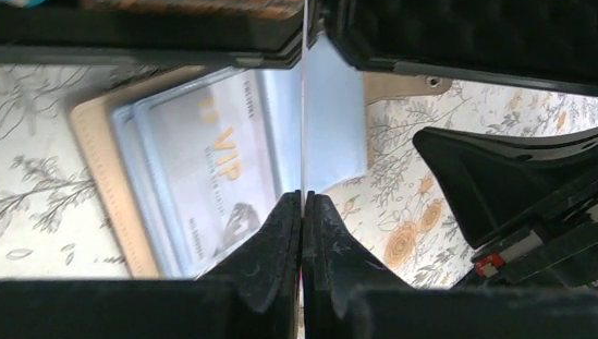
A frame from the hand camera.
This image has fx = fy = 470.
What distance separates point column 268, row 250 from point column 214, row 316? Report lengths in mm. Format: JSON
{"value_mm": 62}
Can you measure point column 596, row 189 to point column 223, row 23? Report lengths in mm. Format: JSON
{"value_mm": 181}
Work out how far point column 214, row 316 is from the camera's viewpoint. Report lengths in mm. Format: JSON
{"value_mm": 33}
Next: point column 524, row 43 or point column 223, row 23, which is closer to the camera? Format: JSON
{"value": "point column 223, row 23"}
